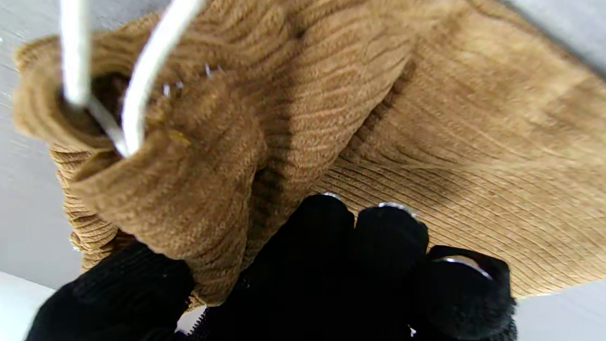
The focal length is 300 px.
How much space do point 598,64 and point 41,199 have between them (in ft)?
0.809

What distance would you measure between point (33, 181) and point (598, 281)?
0.957 feet

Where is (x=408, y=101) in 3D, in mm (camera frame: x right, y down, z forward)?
(33, -22, 100)

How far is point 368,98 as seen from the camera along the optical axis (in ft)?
0.296

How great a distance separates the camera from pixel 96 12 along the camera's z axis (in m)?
0.080

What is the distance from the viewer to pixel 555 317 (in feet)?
0.583

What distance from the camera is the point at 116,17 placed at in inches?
3.19

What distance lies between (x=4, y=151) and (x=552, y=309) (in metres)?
0.300

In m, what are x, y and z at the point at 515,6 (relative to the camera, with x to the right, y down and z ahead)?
(0.045, -0.035, 0.069)

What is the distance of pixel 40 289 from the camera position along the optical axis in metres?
0.324

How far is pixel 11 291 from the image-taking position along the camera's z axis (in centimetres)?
30.9

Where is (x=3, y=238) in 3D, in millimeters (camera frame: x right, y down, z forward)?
(-254, 57, 228)

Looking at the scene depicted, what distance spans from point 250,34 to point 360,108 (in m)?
0.037

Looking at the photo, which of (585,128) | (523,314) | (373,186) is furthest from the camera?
(523,314)

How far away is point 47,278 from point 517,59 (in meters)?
0.426

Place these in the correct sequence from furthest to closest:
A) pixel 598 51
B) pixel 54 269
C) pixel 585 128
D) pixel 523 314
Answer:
pixel 54 269 > pixel 523 314 > pixel 585 128 > pixel 598 51

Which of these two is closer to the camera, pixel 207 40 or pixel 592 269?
pixel 207 40

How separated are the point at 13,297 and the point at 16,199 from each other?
24.4cm

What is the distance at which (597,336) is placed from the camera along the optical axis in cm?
18.9

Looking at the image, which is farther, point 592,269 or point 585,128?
point 592,269

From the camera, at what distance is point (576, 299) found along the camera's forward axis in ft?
0.521

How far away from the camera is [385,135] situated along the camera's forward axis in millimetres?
108

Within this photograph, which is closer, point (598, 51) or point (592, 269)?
point (598, 51)
